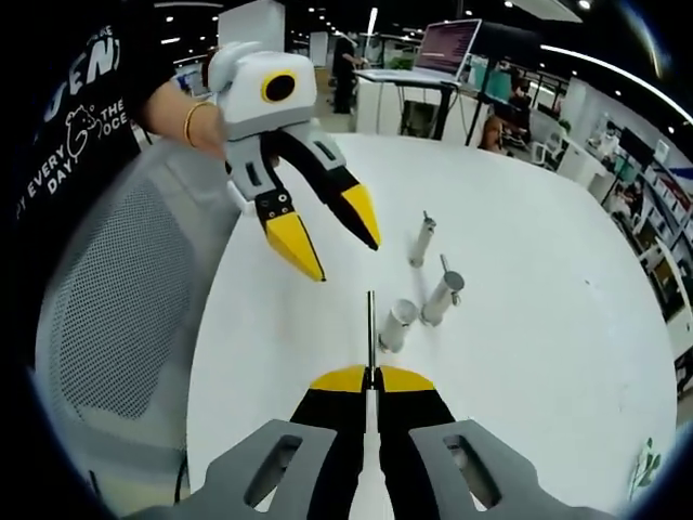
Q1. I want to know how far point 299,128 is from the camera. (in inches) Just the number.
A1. 6.4

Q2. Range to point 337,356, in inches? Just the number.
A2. 7.5

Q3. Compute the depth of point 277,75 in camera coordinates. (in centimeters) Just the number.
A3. 10.6

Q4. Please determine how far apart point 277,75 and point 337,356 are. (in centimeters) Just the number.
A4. 22.7

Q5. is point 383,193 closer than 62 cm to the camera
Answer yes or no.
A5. yes

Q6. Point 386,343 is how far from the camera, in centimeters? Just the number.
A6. 18.8

